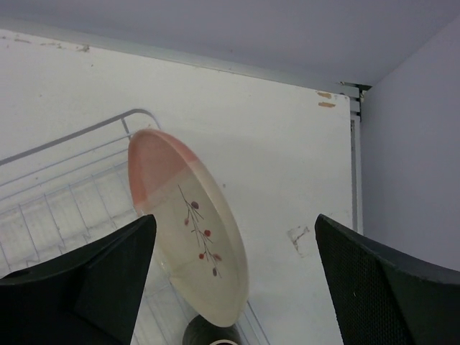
As seen in the photo, from the gripper the dish rack seen at (66, 195) is off to the left.
Which way the pink plate seen at (198, 242) moves to reach the dish rack seen at (66, 195), left or right in the image: left.
